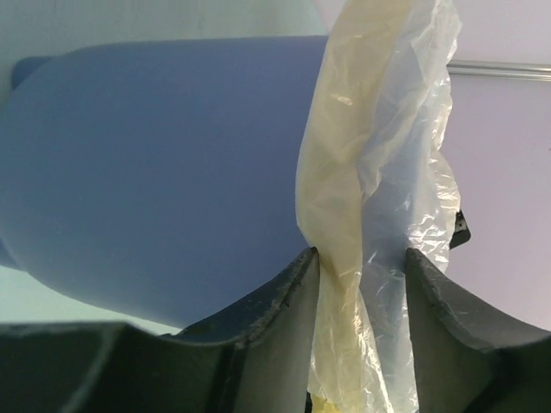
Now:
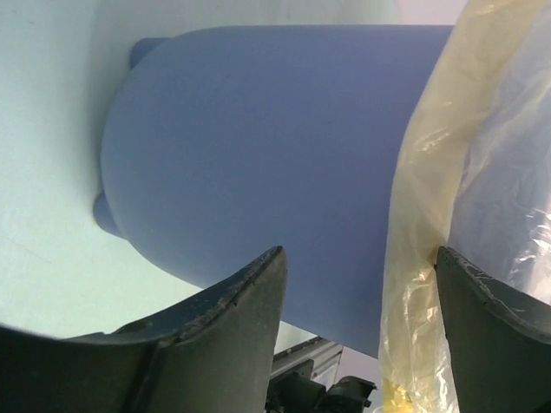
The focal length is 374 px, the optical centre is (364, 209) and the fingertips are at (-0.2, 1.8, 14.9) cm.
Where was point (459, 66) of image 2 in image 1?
[334, 92]
